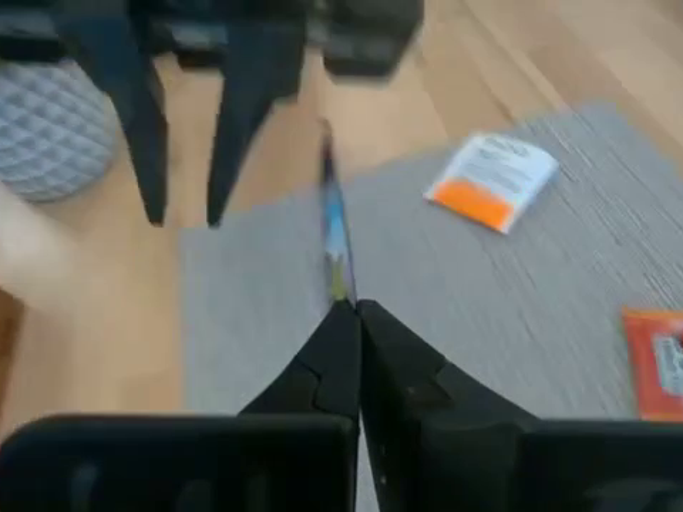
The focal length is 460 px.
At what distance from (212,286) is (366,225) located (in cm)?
12.4

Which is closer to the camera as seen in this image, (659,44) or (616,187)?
(616,187)

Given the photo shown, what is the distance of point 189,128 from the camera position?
1.490 ft

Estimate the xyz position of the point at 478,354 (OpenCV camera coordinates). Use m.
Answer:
(0.081, 0.059, 0.282)

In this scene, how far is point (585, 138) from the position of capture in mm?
360

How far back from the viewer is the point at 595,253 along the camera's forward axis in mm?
306

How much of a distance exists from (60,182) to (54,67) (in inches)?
4.05

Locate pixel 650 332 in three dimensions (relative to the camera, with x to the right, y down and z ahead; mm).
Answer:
(173, 43, 270)

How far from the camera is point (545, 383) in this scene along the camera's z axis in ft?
0.874

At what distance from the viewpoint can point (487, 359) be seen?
280mm

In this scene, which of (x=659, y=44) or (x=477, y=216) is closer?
(x=477, y=216)

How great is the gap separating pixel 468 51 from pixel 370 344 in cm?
42.9

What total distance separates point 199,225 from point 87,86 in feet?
0.589

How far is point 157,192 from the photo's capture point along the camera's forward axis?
170 millimetres

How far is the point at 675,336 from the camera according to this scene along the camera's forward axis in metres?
0.266

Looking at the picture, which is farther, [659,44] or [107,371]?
[659,44]

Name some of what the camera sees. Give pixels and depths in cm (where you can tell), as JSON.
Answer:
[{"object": "black tea sachet", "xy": [333, 235]}, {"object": "white-and-orange sachet", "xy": [494, 177], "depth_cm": 35.4}]

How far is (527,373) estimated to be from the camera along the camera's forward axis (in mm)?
271
